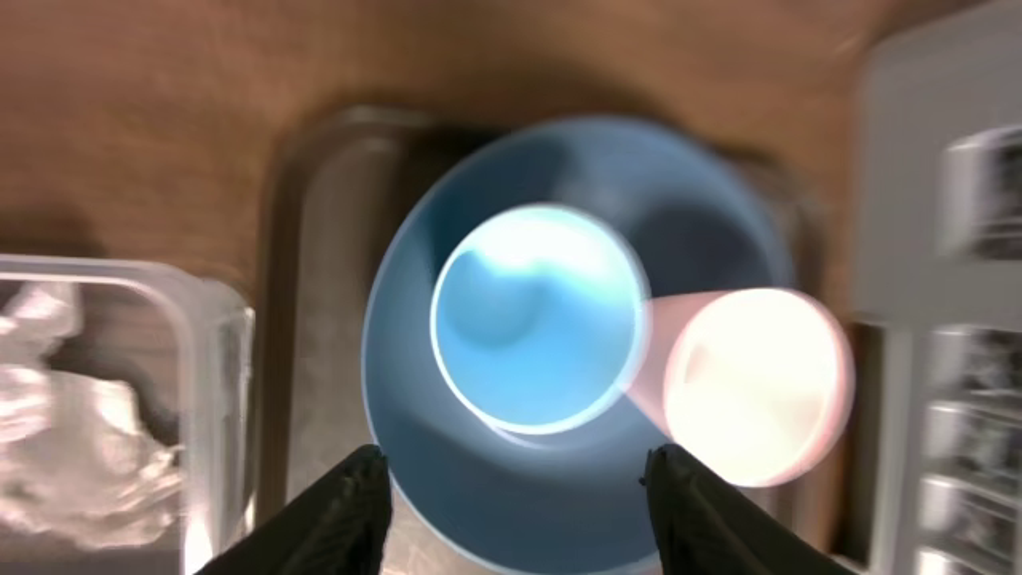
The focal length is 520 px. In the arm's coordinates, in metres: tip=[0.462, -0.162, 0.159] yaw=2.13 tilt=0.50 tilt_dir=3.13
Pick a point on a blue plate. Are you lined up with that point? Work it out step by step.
Blue plate: pixel (530, 500)
Where the gripper would land: (421, 348)
Offset right in the picture ≈ 0.054 m
Offset up in the picture ≈ -0.079 m
Picture right, in the arm's axes = (cos(yaw), sin(yaw)) = (cos(2.13), sin(2.13)) = (-0.531, 0.848)
Picture up, in the arm's axes = (-sin(yaw), cos(yaw)) = (-0.848, -0.531)
Move = offset right * picture right + offset up * picture up = 0.054 * (-0.531, 0.848) + (-0.079) * (-0.848, -0.531) = (0.038, 0.088) m
New position = tip + move = (0.462, -0.162) + (0.038, 0.088) = (0.500, -0.074) m
Distance to move = sqrt(0.038^2 + 0.088^2) = 0.096 m
Lined up (within 0.02 m)? 0.096 >= 0.02, so no
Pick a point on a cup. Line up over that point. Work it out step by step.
Cup: pixel (743, 385)
Where the gripper would land: (421, 348)
Offset right in the picture ≈ 0.111 m
Offset up in the picture ≈ -0.006 m
Picture right, in the arm's axes = (cos(yaw), sin(yaw)) = (cos(2.13), sin(2.13)) = (-0.531, 0.848)
Picture up, in the arm's axes = (-sin(yaw), cos(yaw)) = (-0.848, -0.531)
Move = offset right * picture right + offset up * picture up = 0.111 * (-0.531, 0.848) + (-0.006) * (-0.848, -0.531) = (-0.054, 0.097) m
New position = tip + move = (0.462, -0.162) + (-0.054, 0.097) = (0.408, -0.065) m
Distance to move = sqrt((-0.054)^2 + 0.097^2) = 0.111 m
Lined up before the move (within 0.02 m)? 0.111 >= 0.02, so no
